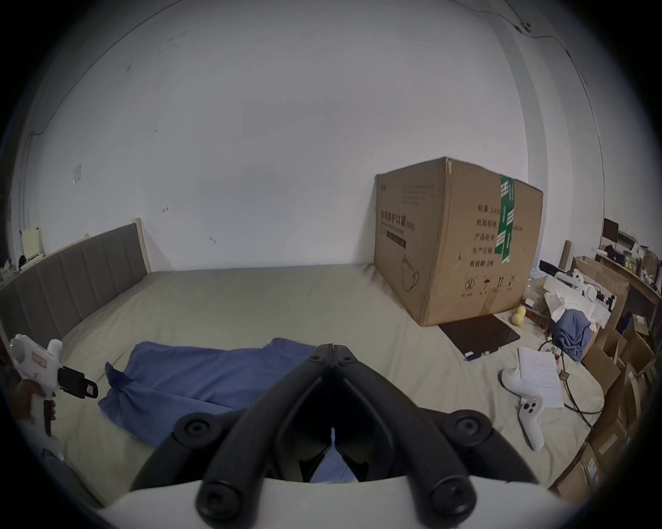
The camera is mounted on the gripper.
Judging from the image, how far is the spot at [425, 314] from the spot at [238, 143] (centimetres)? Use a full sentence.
The estimated distance from the spot at [238, 143] to the spot at [425, 314] is 114.7 cm.
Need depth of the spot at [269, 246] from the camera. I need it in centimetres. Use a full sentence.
From the look of it, the spot at [269, 246] is 104.4 cm from the camera.
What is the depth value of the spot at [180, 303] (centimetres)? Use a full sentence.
From where the picture was taken, the spot at [180, 303] is about 64.4 cm away.
